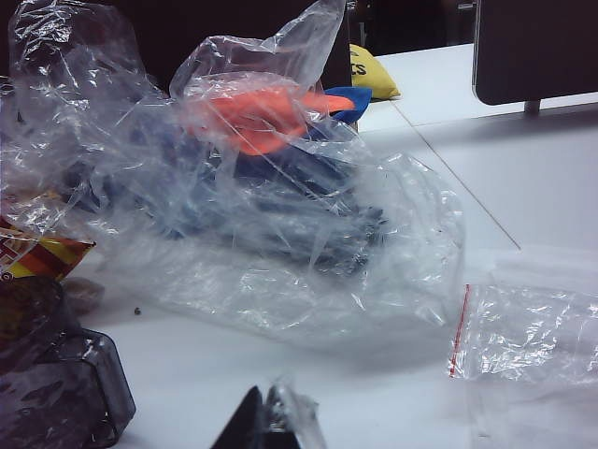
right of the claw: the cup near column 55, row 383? no
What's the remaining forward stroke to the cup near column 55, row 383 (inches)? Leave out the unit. 3.3
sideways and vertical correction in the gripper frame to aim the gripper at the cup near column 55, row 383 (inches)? left: 4.9, then down: 4.3
